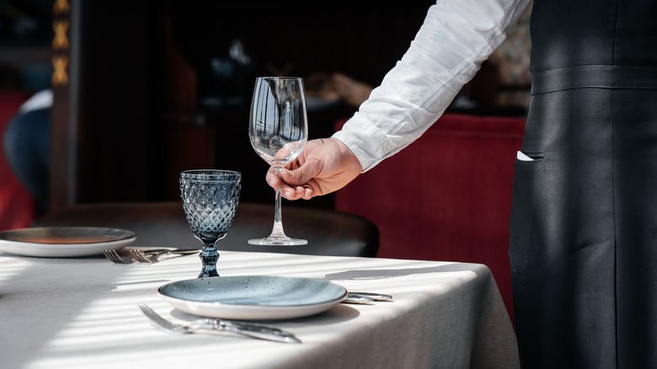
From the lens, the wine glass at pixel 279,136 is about 1.95 m away.
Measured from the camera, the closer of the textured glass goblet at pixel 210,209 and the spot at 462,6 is the textured glass goblet at pixel 210,209.
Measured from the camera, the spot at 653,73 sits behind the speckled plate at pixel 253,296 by 0.33 m.
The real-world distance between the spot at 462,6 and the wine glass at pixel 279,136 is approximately 0.55 m.
